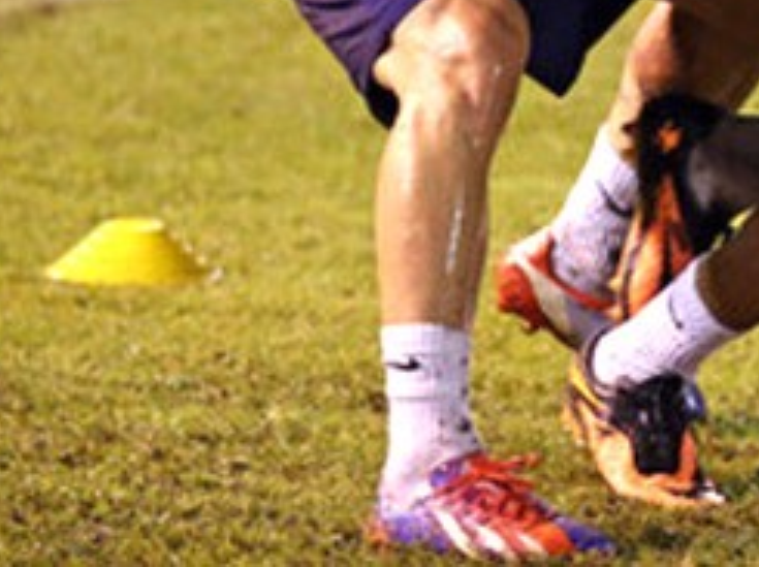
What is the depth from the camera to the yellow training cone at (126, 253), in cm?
1483.6
